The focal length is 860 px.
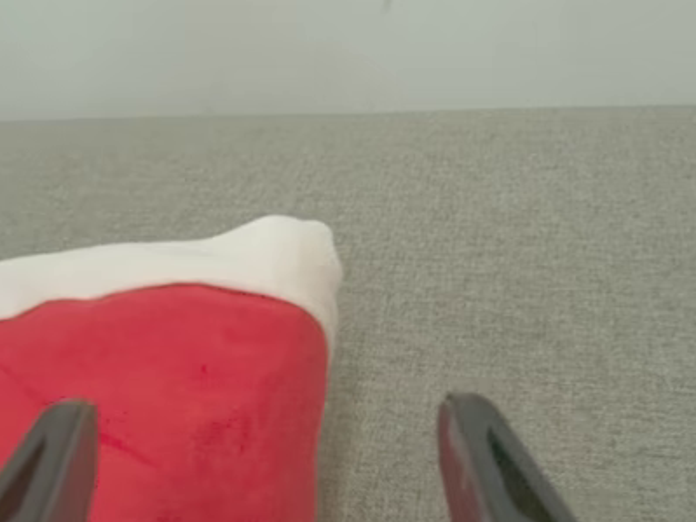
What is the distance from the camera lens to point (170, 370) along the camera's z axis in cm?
15.5

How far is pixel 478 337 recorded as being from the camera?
22.9cm

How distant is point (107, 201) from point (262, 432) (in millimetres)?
180

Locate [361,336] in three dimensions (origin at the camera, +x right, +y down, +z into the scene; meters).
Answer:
(0.003, 0.021, 0.233)

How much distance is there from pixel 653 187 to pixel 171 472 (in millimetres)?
205

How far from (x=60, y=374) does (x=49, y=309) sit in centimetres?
1.8

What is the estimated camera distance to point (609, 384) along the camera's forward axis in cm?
21.1

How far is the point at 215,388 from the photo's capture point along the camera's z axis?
0.496ft

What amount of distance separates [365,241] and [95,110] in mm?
339

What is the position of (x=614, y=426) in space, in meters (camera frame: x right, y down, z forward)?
(0.061, 0.039, 0.201)

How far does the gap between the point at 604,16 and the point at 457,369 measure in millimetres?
317

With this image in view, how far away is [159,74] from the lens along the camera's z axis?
1.744 ft

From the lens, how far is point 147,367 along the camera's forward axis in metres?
0.156

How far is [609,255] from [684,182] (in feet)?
0.182

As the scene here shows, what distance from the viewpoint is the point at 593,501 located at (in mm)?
184

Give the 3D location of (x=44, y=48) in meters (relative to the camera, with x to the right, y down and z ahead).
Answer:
(-0.188, -0.131, 0.532)

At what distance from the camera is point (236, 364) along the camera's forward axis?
0.507ft

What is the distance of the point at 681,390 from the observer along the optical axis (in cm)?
20.9
